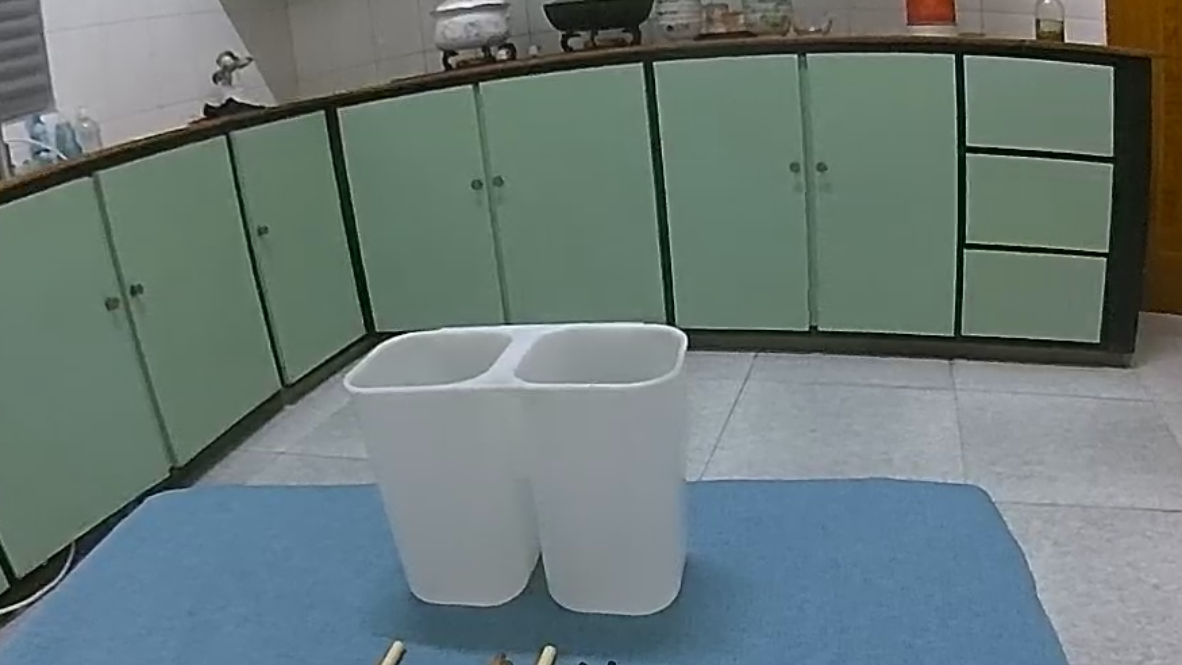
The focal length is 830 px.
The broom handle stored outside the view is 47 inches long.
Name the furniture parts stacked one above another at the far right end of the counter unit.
three drawers
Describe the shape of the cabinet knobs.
small and round
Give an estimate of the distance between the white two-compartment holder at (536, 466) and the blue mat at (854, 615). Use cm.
roughly 16.3 centimetres
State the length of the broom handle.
47 inches
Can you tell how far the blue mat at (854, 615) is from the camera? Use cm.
roughly 37.5 centimetres
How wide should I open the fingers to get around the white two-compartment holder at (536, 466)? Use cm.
roughly 14.6 centimetres
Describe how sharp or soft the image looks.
slightly soft and grainy
